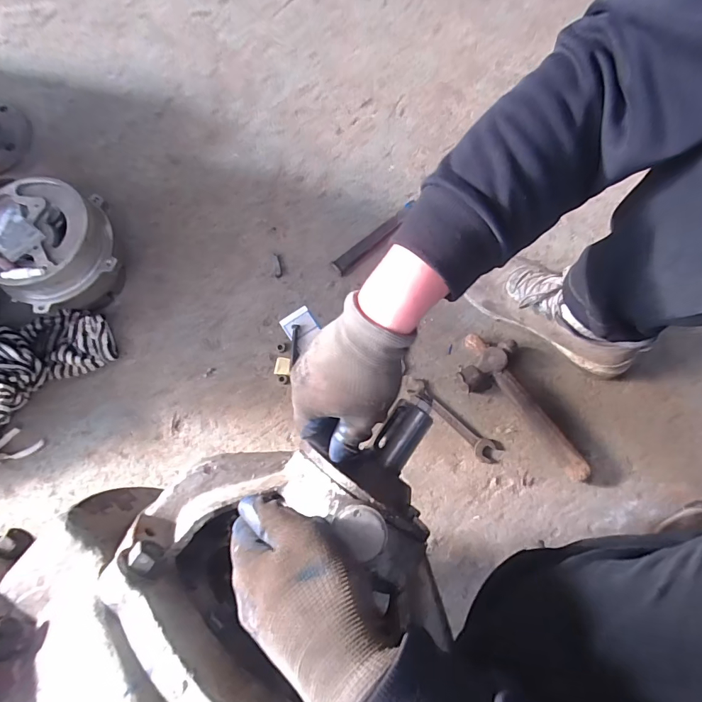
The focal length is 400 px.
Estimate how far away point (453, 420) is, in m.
0.659
